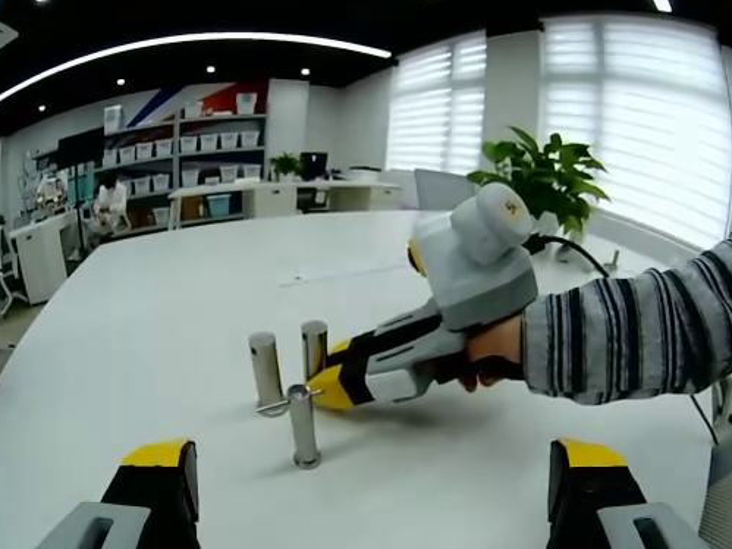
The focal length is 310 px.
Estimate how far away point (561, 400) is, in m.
0.247
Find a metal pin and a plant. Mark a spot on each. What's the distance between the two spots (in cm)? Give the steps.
Metal pin: pixel (311, 331), depth ≈ 21.9 cm
Plant: pixel (549, 176), depth ≈ 63.0 cm
Offset in the image plane ≈ 60.2 cm
Depth offset = 63.0 − 21.9 = 41.1 cm
Total distance = √(offset in the image plane² + depth offset²) = √(60.2² + 41.1²) = 72.9 cm
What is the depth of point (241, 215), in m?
4.176
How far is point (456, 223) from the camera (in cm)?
15.9
